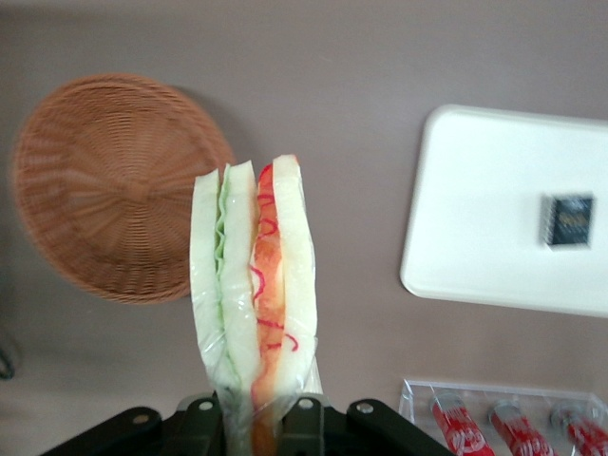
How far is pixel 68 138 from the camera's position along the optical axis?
478mm

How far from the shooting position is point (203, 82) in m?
0.479

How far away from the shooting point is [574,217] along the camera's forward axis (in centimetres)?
49.3

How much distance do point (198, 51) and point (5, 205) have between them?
0.354 metres

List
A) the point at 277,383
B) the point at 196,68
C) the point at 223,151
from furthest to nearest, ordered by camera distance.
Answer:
the point at 196,68 → the point at 223,151 → the point at 277,383

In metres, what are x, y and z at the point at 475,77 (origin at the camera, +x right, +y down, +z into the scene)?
(0.219, -0.201, 0.474)

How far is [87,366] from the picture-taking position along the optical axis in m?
0.586

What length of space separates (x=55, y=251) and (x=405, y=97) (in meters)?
0.507

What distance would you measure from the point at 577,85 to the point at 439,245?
26.9 cm

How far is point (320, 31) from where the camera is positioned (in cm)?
46.4

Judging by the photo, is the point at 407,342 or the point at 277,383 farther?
the point at 407,342

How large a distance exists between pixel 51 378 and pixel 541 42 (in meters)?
0.863

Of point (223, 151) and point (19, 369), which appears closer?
point (223, 151)

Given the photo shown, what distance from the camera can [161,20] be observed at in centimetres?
46.3

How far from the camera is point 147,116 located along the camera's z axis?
47.3 cm

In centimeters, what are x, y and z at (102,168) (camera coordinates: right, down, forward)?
(-27.6, -8.6, 49.4)

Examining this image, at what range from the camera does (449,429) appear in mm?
533

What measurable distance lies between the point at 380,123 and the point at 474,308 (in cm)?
30.7

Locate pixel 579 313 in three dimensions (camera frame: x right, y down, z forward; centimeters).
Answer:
(41.1, 12.2, 55.1)

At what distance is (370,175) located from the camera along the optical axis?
50.6 cm

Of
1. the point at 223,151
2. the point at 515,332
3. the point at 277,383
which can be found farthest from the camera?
the point at 515,332

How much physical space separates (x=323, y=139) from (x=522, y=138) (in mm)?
267
